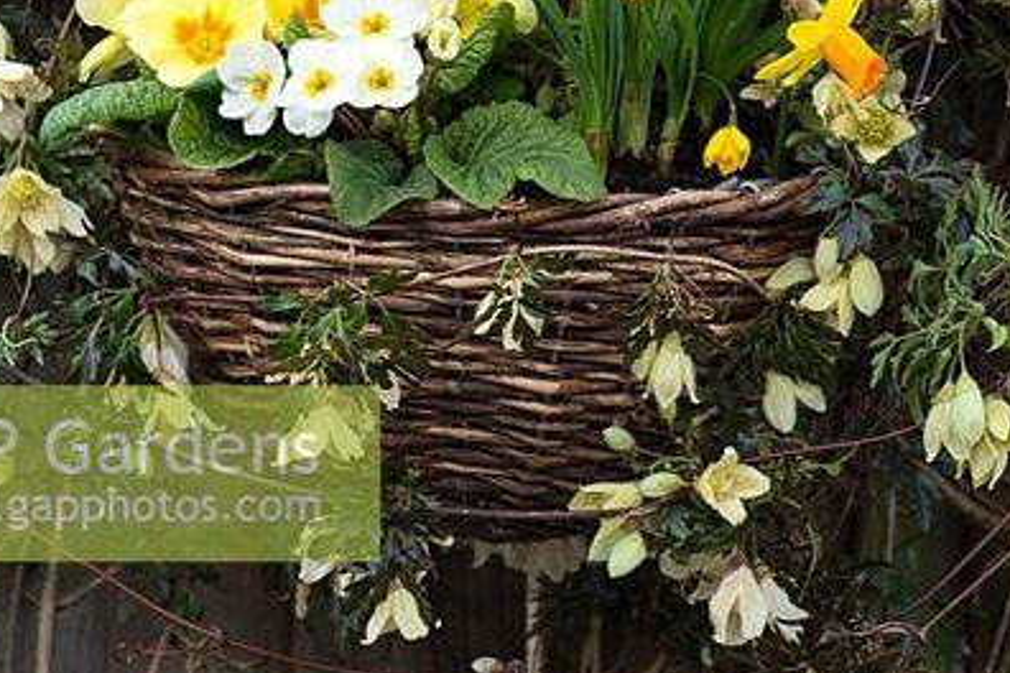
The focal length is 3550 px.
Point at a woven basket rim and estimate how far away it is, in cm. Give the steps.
Position in the image: (460, 210)
Edge pixels: (113, 149), (802, 200)
Size in pixels = √((802 - 113)² + (200 - 149)²) = 691 px
Real size ≈ 34.2 cm
Distance = focal length · real size / size in pixels = 3550 · 34.2 / 691 = 175.7 cm
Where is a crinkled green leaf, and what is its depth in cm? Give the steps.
Position in the image: (511, 156)
Edge pixels: (424, 146), (598, 169)
Size in pixels = √((598 - 424)² + (169 - 146)²) = 176 px
Real size ≈ 8.6 cm
Distance = focal length · real size / size in pixels = 3550 · 8.6 / 176 = 173.5 cm
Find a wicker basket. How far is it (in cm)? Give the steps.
Position in the image: (452, 261)
Edge pixels: (156, 276), (738, 327)
Size in pixels = √((738 - 156)² + (327 - 276)²) = 584 px
Real size ≈ 29.1 cm
Distance = focal length · real size / size in pixels = 3550 · 29.1 / 584 = 176.9 cm
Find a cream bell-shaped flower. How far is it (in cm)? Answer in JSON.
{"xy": [24, 220], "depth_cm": 181.9}
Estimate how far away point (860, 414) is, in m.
1.940
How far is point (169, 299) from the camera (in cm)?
182.4
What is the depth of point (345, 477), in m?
1.813
